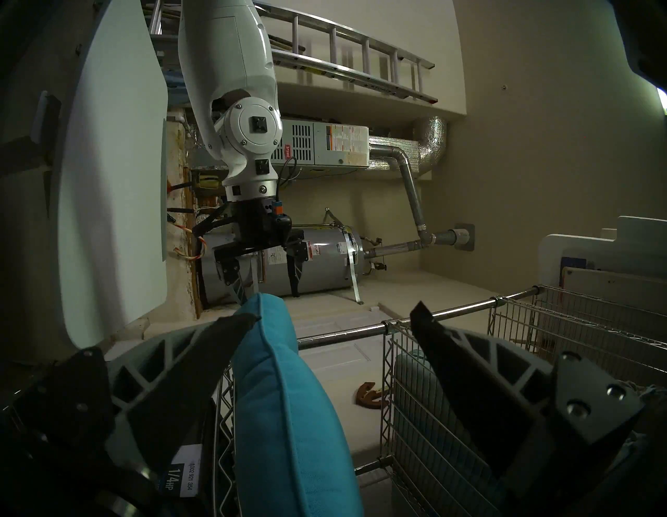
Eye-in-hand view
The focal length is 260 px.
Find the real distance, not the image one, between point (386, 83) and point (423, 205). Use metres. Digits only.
1.634

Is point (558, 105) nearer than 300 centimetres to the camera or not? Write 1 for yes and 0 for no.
1

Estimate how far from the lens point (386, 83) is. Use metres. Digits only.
1.898

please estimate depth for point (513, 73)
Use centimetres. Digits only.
182.7

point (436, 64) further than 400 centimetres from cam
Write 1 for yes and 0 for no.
0

